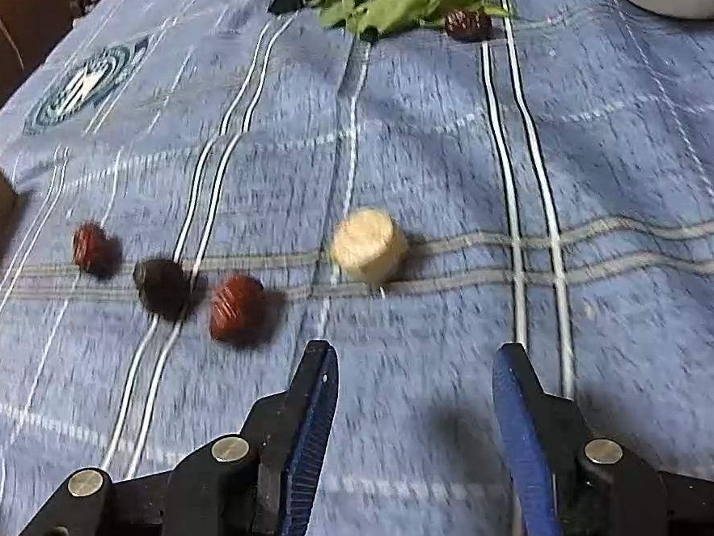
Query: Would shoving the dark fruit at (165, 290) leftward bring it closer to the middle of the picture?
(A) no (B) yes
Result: A
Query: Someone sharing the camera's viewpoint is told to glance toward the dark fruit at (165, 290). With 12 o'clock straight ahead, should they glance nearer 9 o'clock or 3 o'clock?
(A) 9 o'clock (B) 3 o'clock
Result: A
